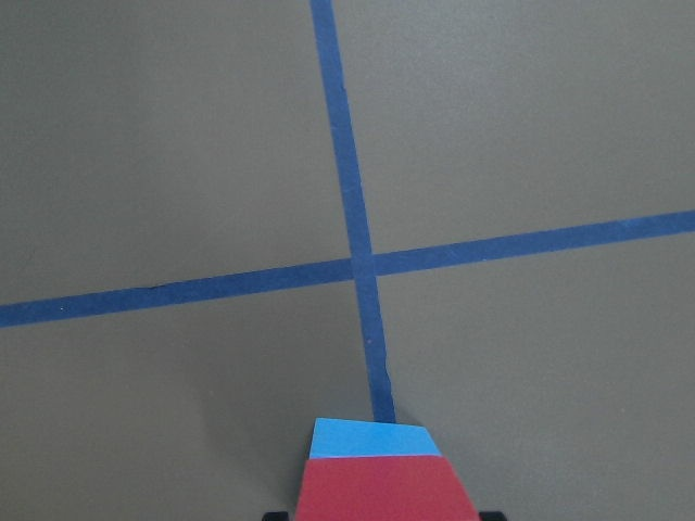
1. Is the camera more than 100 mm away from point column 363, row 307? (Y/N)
Y
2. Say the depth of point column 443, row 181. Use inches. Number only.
9.1
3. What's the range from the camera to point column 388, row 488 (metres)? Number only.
0.155
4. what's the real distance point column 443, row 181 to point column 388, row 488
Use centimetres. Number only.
13.5
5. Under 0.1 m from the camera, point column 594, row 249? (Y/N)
N
